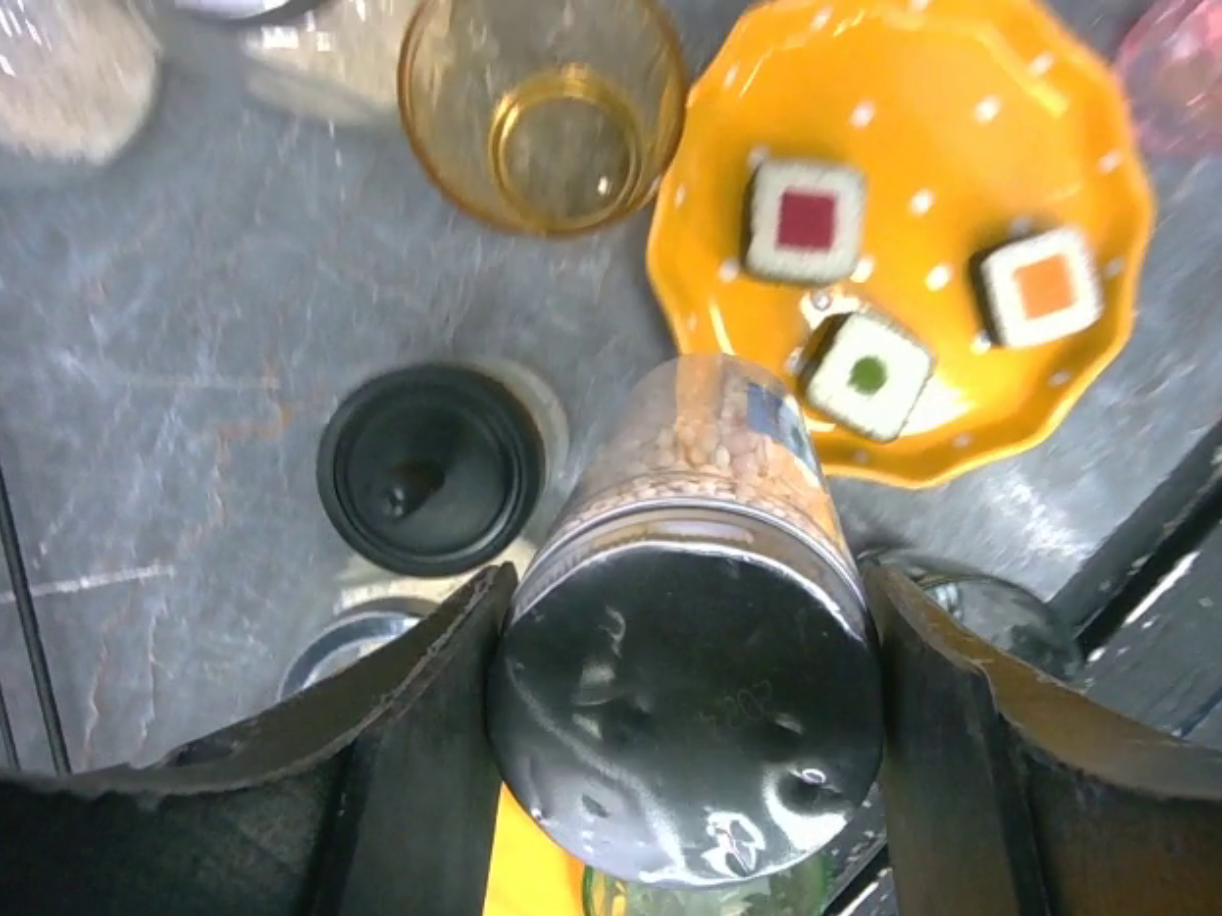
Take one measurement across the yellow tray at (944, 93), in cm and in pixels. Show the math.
Actual size ≈ 19.5 cm
Opposite edges: (650, 244), (1146, 244)
Size in pixels = 1146 - 650 = 496 px
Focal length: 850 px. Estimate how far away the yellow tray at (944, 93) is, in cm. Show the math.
Depth = focal length * actual size / size in pixels = 850 * 19.5 / 496 = 33.4 cm
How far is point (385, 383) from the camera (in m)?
0.235
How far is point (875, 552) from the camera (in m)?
0.365
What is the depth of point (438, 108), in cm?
24.7
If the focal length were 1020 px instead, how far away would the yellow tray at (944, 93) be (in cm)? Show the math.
Depth = focal length * actual size / size in pixels = 1020 * 19.5 / 496 = 40.1 cm
